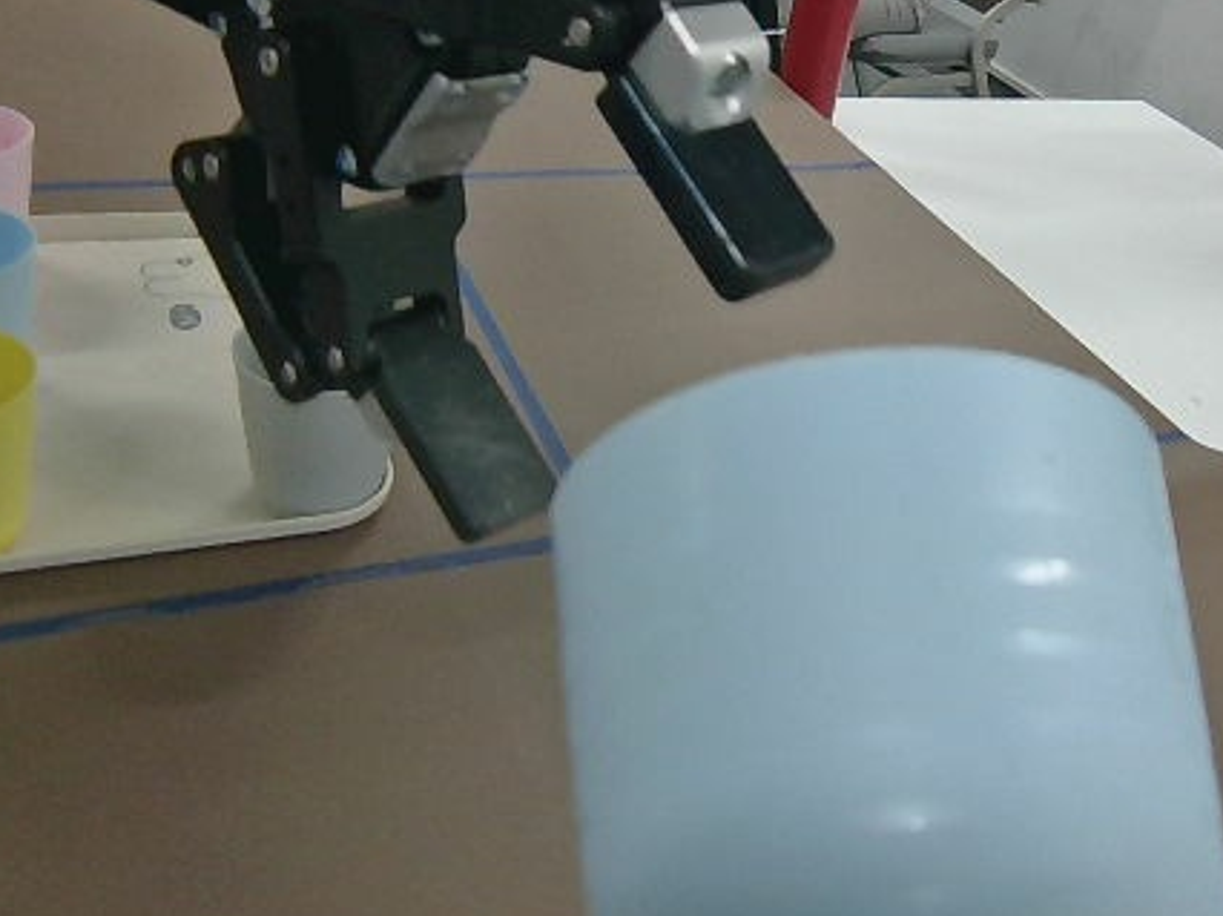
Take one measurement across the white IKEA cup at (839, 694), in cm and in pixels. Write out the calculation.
Actual span ≈ 6.3 cm
Endpoints: (568, 721), (1191, 660)
Span in the image = √((1191 - 568)² + (721 - 660)²) = 626 px
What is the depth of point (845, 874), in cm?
11.2
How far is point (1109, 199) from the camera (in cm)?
147.2
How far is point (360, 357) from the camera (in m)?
0.322
